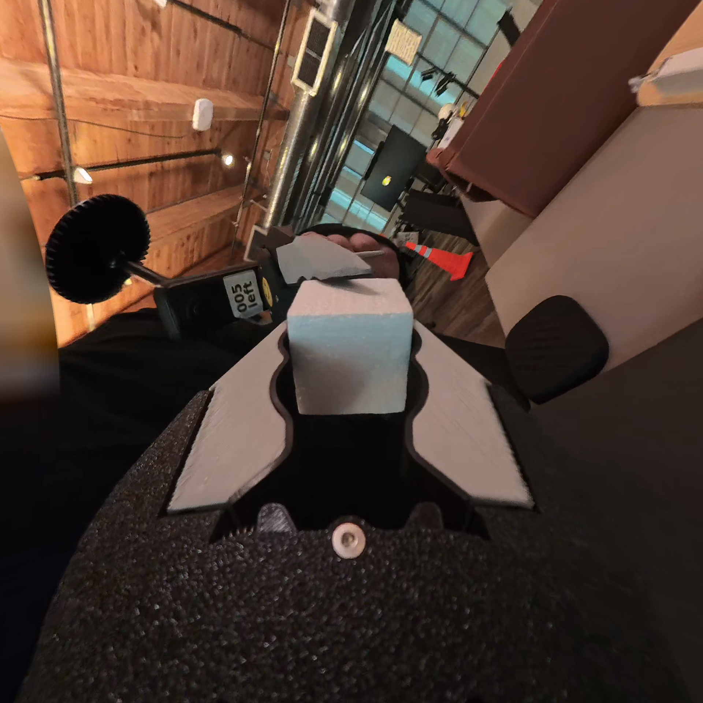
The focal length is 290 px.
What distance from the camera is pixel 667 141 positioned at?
1.466 ft

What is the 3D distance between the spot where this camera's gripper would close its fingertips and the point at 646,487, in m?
0.305

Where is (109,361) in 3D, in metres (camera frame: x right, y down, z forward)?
(-0.259, 0.011, 0.315)

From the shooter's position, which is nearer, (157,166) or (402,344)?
(402,344)

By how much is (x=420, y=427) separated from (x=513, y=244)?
2.686 feet

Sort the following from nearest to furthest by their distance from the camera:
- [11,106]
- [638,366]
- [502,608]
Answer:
[502,608]
[638,366]
[11,106]

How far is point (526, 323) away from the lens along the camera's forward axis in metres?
0.507

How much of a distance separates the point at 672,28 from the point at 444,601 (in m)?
0.906

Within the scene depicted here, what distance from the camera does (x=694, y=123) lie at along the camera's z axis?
1.373 feet

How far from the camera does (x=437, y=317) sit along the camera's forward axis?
10.937 ft

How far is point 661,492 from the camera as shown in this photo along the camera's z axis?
0.245m

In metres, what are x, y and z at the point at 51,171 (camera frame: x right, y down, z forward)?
(-2.283, -1.371, 2.247)

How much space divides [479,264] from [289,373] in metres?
3.314

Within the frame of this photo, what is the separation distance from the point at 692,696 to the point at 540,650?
28.8 centimetres

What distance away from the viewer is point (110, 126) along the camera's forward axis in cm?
249.2

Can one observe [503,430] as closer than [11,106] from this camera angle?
Yes

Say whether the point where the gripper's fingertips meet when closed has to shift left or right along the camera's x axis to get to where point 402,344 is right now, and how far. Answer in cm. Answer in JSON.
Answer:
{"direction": "right", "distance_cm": 2.1}

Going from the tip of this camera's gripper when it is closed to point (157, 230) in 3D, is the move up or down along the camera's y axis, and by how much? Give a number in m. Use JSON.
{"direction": "up", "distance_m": 1.342}

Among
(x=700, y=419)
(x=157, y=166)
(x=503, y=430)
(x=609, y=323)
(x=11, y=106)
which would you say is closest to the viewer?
(x=503, y=430)

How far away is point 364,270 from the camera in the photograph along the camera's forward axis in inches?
5.24

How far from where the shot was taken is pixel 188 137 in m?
3.428

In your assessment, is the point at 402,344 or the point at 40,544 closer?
the point at 402,344

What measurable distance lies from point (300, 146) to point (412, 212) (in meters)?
4.129

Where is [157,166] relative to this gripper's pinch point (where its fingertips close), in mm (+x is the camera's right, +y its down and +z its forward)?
(-2099, -1990, 3048)

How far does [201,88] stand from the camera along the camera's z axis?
3202mm

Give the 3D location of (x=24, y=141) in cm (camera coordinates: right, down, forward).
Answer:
(-219.1, -140.7, 197.6)

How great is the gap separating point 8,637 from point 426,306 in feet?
13.241
